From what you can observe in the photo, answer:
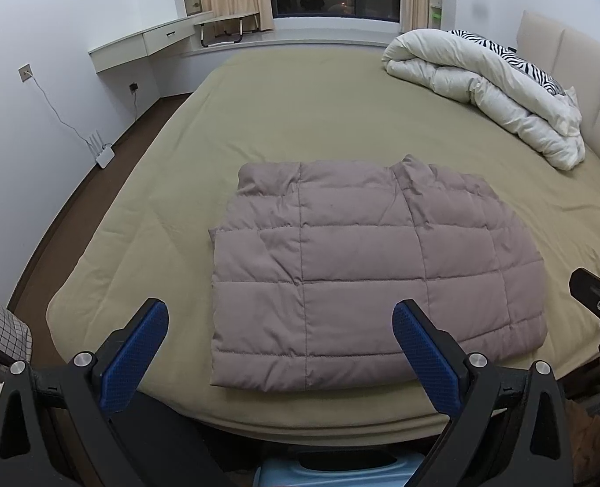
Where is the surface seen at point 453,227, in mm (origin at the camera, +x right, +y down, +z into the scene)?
(194, -17, 308)

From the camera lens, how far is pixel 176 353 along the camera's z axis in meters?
0.280

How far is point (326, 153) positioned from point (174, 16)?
7.005 feet

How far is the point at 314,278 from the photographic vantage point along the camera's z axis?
0.279 meters

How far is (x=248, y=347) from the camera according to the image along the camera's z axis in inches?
9.58

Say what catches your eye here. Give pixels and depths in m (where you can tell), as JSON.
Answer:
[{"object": "mauve quilted puffer garment", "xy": [372, 276], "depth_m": 0.276}, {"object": "zebra-print pillow", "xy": [521, 65]}, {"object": "olive-green bed", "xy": [332, 117], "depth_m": 0.664}]

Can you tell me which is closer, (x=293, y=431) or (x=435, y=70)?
(x=293, y=431)

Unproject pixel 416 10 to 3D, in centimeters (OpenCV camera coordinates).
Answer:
(126.7, -237.2, 187.1)

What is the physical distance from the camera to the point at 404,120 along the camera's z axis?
2.199ft

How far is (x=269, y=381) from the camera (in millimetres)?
232

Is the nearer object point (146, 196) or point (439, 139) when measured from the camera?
point (146, 196)

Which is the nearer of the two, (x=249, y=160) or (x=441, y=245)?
(x=441, y=245)

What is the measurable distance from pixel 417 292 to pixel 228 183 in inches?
14.18

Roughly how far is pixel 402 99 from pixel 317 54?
658 mm

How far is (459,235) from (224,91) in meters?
0.869

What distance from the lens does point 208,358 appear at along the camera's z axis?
27.9cm

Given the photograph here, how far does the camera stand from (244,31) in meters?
2.180

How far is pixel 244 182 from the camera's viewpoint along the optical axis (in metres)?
0.386
